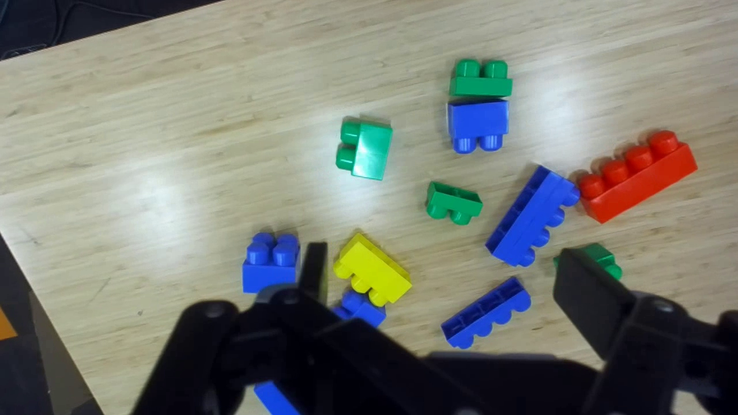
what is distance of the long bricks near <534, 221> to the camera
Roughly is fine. About 53cm
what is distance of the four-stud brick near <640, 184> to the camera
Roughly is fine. About 51cm
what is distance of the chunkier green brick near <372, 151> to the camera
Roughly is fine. About 49cm
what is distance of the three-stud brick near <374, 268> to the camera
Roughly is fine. About 54cm
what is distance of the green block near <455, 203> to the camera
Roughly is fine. About 51cm
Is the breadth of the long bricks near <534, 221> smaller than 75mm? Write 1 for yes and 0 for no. 1
